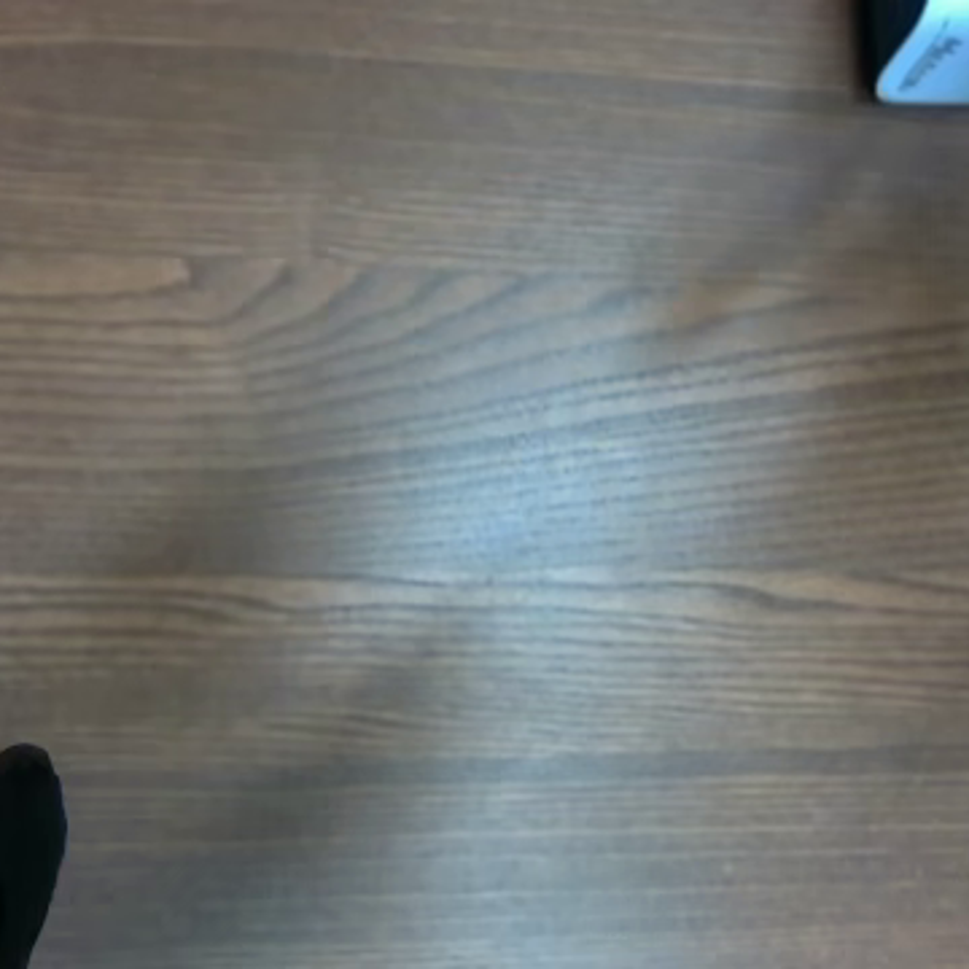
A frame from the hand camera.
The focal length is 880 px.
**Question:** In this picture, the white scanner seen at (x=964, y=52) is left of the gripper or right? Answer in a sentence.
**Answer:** The white scanner seen at (x=964, y=52) is positioned to the gripper's right.

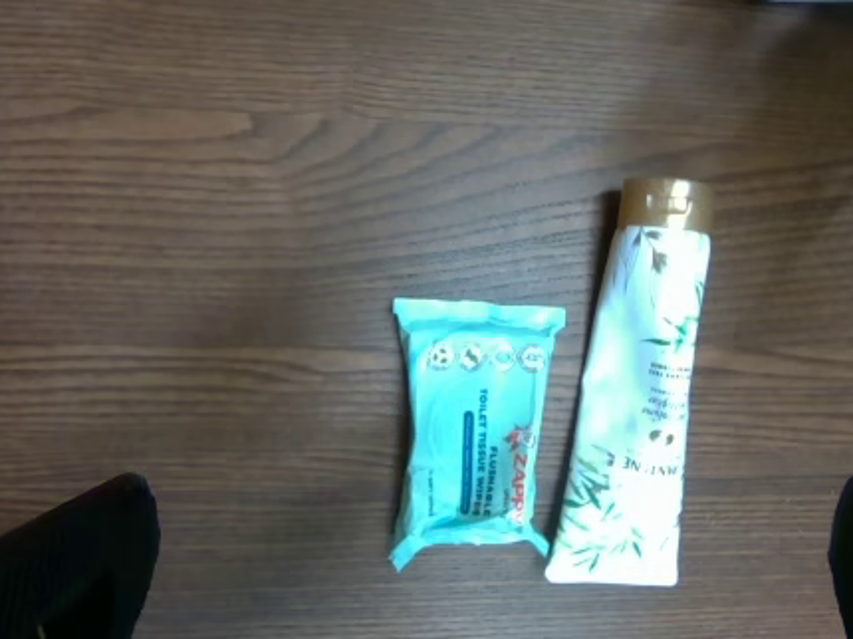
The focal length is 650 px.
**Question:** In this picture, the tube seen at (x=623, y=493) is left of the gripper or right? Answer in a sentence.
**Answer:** The tube seen at (x=623, y=493) is positioned to the gripper's right.

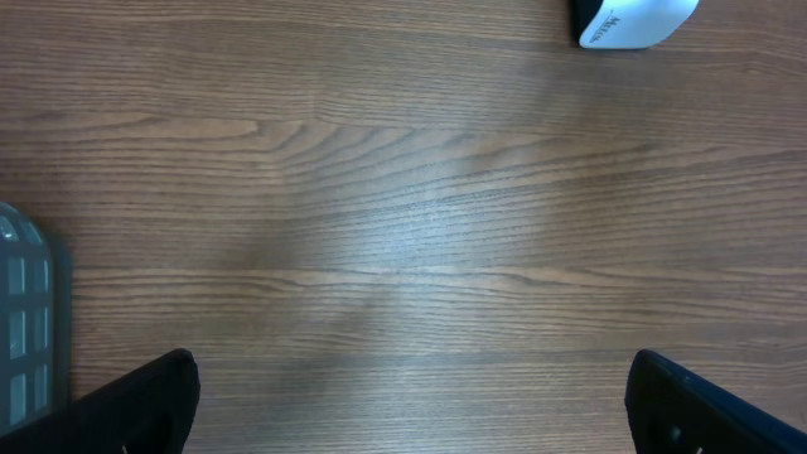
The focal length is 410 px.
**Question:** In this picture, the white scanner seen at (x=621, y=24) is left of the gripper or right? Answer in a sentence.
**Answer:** The white scanner seen at (x=621, y=24) is positioned to the gripper's right.

